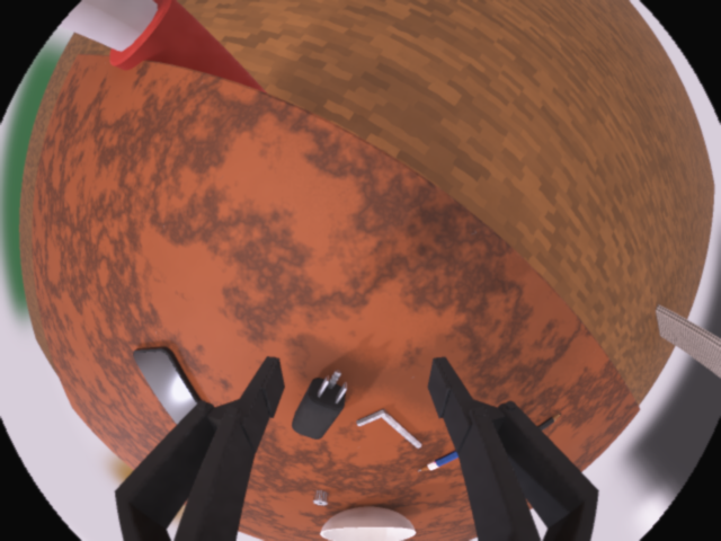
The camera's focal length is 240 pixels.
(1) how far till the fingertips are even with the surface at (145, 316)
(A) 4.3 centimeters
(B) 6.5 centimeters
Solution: A
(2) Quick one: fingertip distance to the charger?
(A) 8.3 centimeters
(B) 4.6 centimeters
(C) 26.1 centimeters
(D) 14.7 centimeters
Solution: B
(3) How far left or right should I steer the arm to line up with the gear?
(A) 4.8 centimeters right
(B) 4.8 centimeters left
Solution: B
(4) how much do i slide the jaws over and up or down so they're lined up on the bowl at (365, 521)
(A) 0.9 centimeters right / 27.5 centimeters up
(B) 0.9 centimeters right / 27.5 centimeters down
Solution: B
